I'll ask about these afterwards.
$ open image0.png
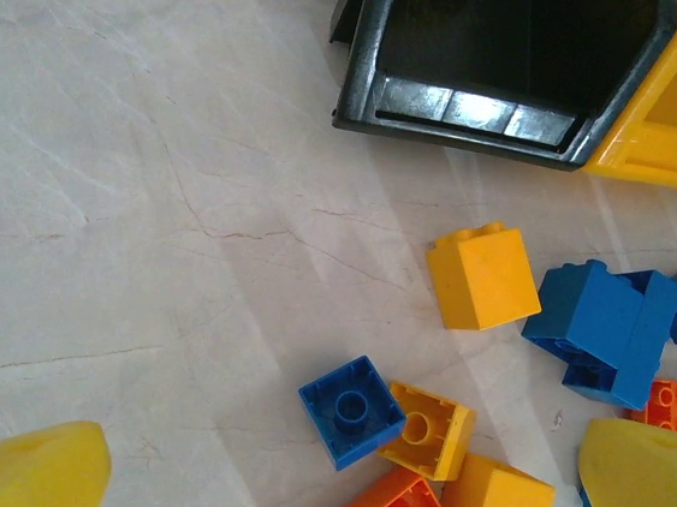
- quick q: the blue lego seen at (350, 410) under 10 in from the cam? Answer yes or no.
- Yes
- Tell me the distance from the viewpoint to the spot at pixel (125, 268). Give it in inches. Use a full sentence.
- The z-distance from the camera to the spot at pixel (125, 268) is 7.6 in.
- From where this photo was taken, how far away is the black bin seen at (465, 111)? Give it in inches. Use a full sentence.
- The range from the camera to the black bin seen at (465, 111) is 7.9 in.
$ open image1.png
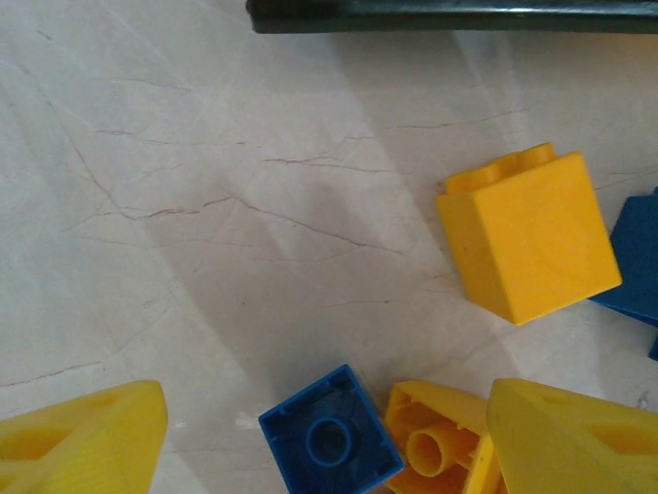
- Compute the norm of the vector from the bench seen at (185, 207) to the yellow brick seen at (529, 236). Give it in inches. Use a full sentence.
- The 3D distance between the bench seen at (185, 207) and the yellow brick seen at (529, 236) comes to 4.1 in.
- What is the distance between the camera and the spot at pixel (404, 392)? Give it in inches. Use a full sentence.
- The spot at pixel (404, 392) has a depth from the camera of 5.1 in.
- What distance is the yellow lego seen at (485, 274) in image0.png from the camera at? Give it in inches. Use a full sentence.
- The yellow lego seen at (485, 274) in image0.png sits 7.8 in from the camera.
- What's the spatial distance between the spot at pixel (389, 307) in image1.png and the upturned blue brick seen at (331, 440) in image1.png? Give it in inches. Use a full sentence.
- In the real scene, the spot at pixel (389, 307) in image1.png and the upturned blue brick seen at (331, 440) in image1.png are separated by 1.8 in, point to point.
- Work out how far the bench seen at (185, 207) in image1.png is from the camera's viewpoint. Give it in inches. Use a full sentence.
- The bench seen at (185, 207) in image1.png sits 5.2 in from the camera.
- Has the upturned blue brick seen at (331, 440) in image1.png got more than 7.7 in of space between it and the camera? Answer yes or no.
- No
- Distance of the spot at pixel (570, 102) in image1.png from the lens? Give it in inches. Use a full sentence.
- The spot at pixel (570, 102) in image1.png is at a depth of 5.3 in.
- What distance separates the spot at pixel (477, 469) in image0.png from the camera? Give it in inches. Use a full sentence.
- The camera is separated from the spot at pixel (477, 469) in image0.png by 7.7 in.
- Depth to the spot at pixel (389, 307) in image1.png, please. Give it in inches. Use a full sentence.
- The distance from the camera to the spot at pixel (389, 307) in image1.png comes out to 5.4 in.
